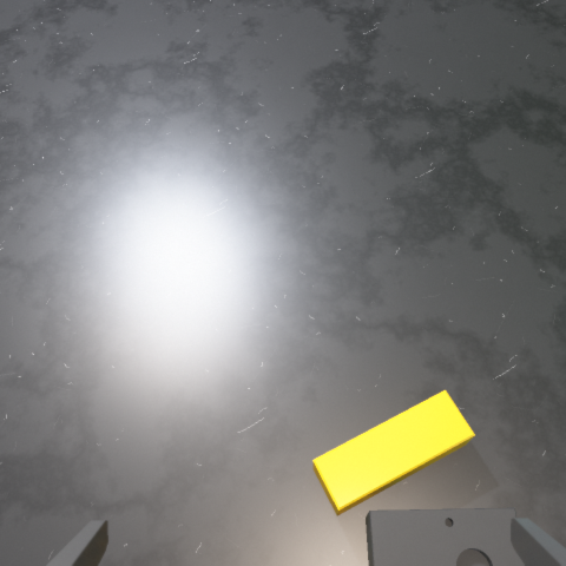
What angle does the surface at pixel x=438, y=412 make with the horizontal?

Roughly 0 degrees.

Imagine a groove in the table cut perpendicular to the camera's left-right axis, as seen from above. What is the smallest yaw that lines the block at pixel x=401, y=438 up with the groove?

Roughly 68 degrees.

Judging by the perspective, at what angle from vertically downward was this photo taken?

Roughly 28 degrees.

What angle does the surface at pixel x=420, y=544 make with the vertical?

Roughly 90 degrees.

